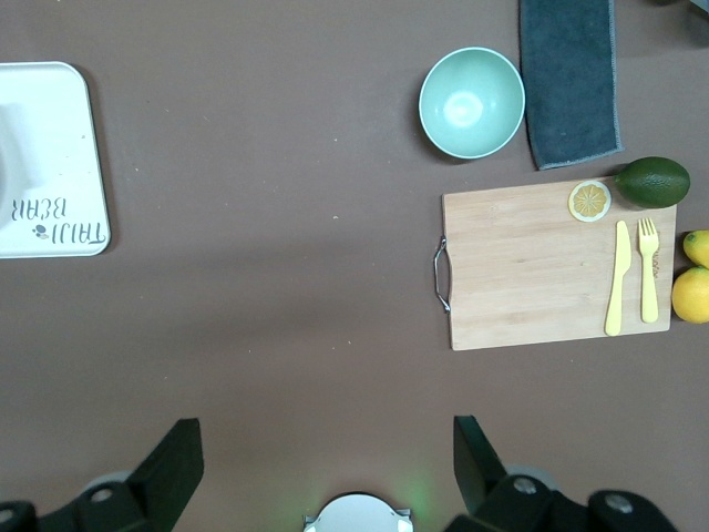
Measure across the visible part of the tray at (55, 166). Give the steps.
True size ~ 27.2 cm
Opposite edges: (55, 62), (55, 256)
Apparent size = 256 - 62 = 194 px
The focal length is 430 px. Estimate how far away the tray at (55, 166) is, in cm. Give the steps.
Depth = focal length * true size / apparent size = 430 * 27.2 / 194 = 60.3 cm
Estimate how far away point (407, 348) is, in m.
0.666
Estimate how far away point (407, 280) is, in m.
0.642
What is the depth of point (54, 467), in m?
0.725
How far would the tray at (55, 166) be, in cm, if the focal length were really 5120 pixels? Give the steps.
Depth = focal length * true size / apparent size = 5120 * 27.2 / 194 = 717.9 cm
